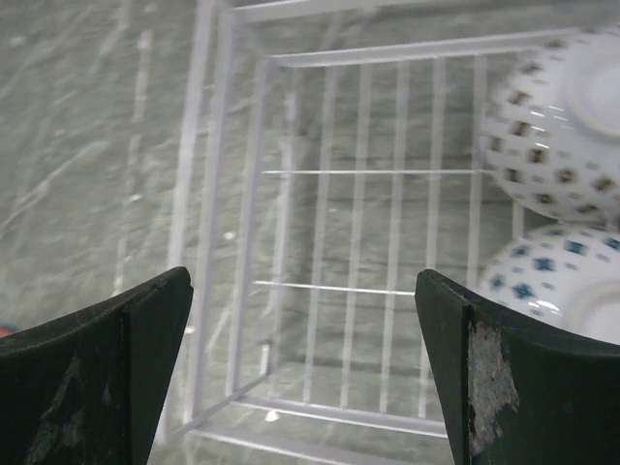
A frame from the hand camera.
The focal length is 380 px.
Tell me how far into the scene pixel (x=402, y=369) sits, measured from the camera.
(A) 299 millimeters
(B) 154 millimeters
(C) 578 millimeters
A
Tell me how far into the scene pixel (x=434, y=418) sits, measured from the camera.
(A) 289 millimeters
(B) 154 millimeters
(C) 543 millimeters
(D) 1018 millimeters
A
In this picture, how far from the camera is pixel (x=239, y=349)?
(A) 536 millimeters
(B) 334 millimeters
B
